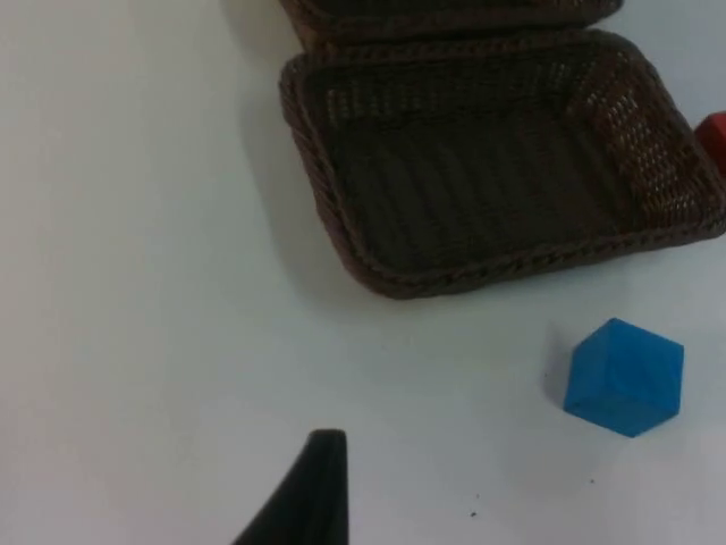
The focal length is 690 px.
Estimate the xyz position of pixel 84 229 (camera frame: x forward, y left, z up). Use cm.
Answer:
(43.5, 17.6, 3.4)

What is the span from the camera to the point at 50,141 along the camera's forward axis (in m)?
0.462

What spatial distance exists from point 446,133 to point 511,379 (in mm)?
197

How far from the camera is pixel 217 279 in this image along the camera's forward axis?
439mm

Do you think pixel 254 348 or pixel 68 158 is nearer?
pixel 254 348

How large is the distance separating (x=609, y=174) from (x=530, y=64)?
0.106 metres

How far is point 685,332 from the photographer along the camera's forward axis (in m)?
0.505

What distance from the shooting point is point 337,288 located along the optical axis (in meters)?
0.456

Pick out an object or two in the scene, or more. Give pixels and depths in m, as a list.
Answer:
- blue cube (623, 377): 0.413 m

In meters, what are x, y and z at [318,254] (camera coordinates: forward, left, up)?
(0.465, 0.033, 0.020)

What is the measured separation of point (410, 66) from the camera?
0.495m

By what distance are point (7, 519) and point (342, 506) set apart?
0.317 metres

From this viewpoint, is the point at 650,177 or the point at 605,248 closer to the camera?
the point at 605,248

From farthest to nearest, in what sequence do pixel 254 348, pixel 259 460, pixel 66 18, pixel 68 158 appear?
pixel 66 18 → pixel 68 158 → pixel 254 348 → pixel 259 460

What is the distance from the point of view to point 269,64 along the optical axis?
1.780ft

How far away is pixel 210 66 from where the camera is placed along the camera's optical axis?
527mm

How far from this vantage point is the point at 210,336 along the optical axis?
0.419 meters

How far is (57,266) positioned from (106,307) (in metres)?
0.040
